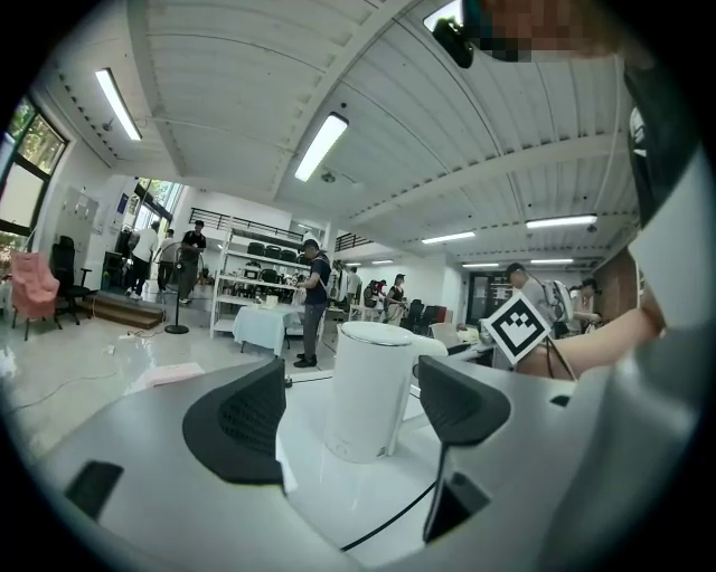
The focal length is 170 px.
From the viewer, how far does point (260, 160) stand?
2059 mm

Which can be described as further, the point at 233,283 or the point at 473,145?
the point at 233,283

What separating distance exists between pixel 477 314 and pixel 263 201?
6.764 meters

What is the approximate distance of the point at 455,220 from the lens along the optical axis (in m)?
3.175

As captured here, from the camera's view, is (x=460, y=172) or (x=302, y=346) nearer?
(x=460, y=172)

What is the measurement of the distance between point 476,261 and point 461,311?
171.8cm

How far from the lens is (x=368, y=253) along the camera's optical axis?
5.419m

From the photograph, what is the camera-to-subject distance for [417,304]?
17.068 feet

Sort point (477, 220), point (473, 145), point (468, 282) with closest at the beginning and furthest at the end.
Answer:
1. point (473, 145)
2. point (477, 220)
3. point (468, 282)

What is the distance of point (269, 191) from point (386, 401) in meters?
3.840

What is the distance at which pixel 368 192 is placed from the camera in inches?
111.64

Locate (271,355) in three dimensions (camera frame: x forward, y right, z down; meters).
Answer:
(2.123, -1.193, 1.058)

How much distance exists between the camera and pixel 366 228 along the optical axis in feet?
14.371

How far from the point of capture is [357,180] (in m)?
2.509

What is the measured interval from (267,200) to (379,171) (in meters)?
2.254

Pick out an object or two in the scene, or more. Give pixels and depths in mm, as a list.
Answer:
- kettle (366, 390): 219 mm

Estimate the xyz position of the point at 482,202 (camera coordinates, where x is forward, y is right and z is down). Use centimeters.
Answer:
(234.4, 218.3, -135.5)

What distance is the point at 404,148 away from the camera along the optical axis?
169.8 cm
